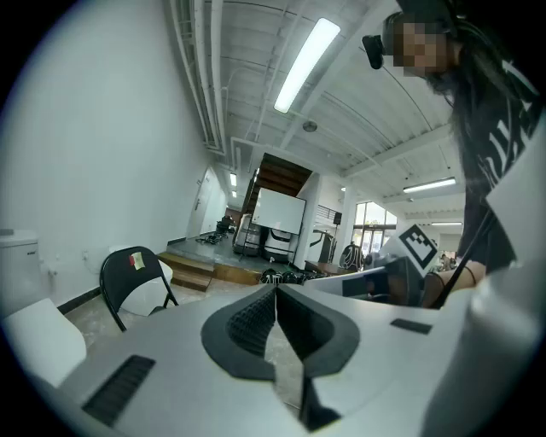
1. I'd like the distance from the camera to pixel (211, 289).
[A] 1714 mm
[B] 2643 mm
A
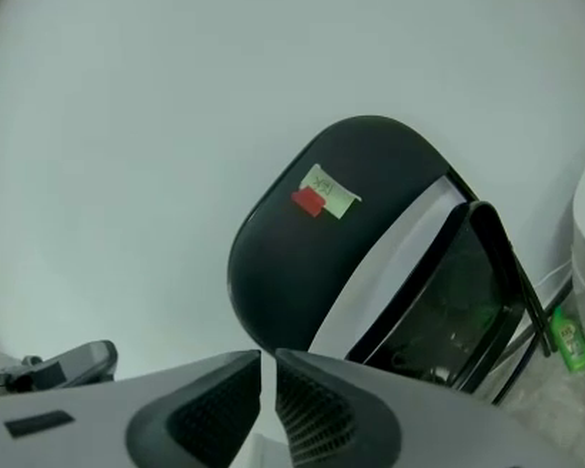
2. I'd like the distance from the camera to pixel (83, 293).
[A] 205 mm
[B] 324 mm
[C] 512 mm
C
